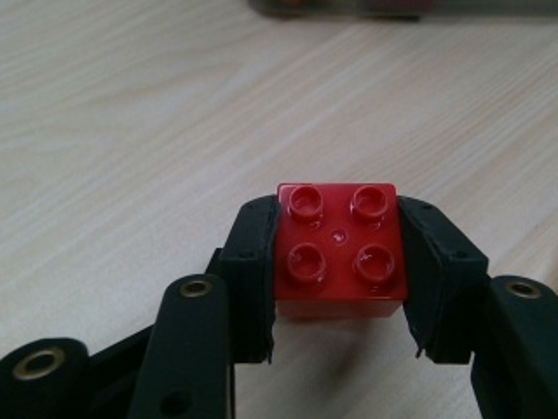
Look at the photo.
closest between the spot at pixel (x=375, y=61) and the spot at pixel (x=265, y=370)	spot at pixel (x=265, y=370)
true distance the spot at pixel (x=375, y=61) to the red block near (x=339, y=254) (metres)	0.114
the spot at pixel (x=424, y=257) distance from viewpoint (metres)	0.078
camera depth of the red block near (x=339, y=254) (metres)	0.091
the spot at pixel (x=258, y=219) behind the spot at pixel (x=166, y=302) (depth) (metres)	0.024
the spot at pixel (x=112, y=364) distance to camera (metres)	0.066
